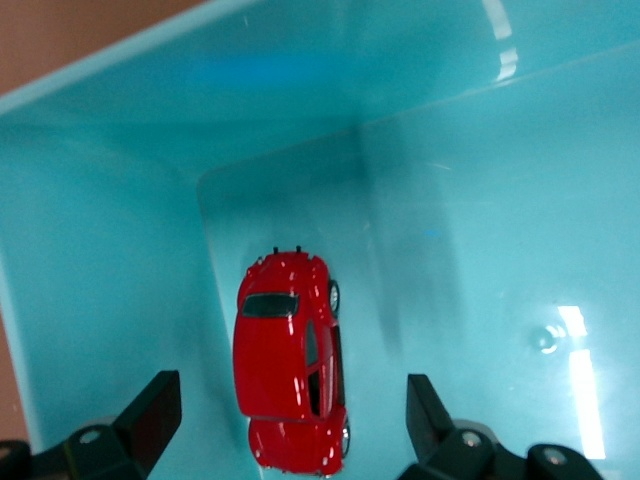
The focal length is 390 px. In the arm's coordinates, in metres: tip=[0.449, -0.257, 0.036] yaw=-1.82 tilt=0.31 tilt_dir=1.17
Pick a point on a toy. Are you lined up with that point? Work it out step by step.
Toy: pixel (287, 357)
Where the gripper would land: (296, 382)
Offset right in the image ≈ -0.003 m
Offset up in the image ≈ 0.013 m
Image right, in the arm's axes = (cos(yaw), sin(yaw)) = (cos(-1.82), sin(-1.82)) = (-0.247, -0.969)
Image up, in the arm's axes = (-sin(yaw), cos(yaw)) = (0.969, -0.247)
Move = offset right · image right + offset up · image up = -0.003 · (-0.247, -0.969) + 0.013 · (0.969, -0.247) = (0.013, 0.000) m
Goal = tip + move = (0.449, -0.257) + (0.013, 0.000) = (0.462, -0.257) m
Distance to move = √(0.013² + 0.000²) = 0.013 m
Lined up (within 0.02 m)? 0.013 < 0.02, so yes
